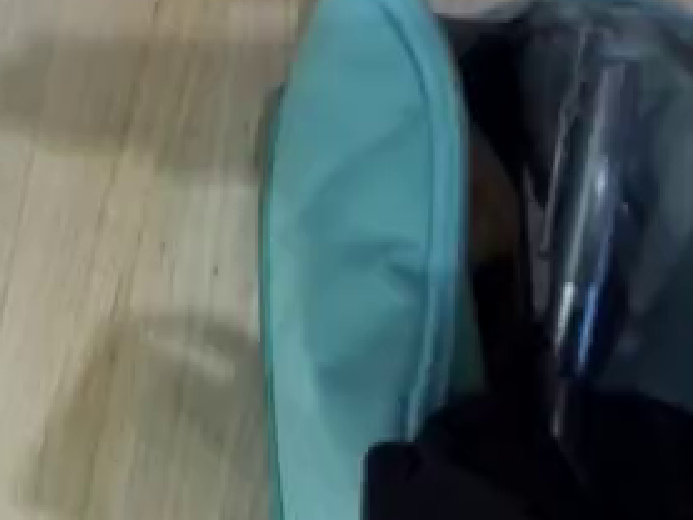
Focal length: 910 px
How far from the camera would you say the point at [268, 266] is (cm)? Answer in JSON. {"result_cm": 24}
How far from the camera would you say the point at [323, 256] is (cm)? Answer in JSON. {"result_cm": 22}
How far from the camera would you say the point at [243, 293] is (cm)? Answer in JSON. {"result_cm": 27}
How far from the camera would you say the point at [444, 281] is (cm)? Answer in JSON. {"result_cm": 20}
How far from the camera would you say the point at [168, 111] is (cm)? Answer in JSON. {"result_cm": 27}
